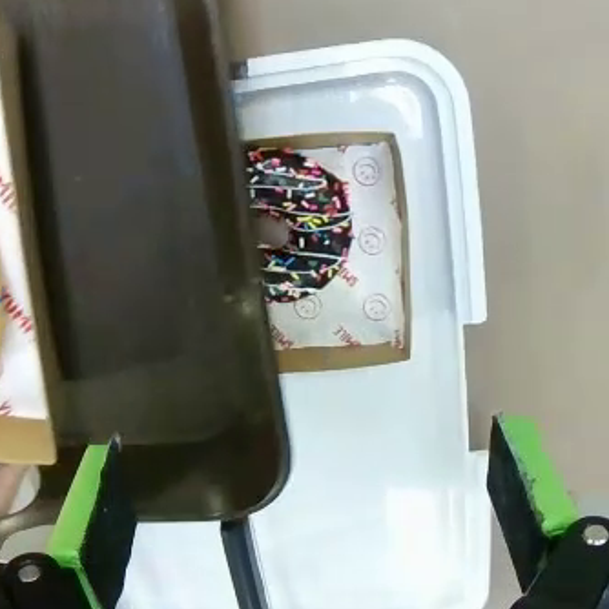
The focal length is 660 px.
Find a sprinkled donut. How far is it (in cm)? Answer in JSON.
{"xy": [296, 192], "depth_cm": 37.5}
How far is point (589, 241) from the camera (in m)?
0.417
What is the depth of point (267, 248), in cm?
38.8
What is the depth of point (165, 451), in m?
0.274
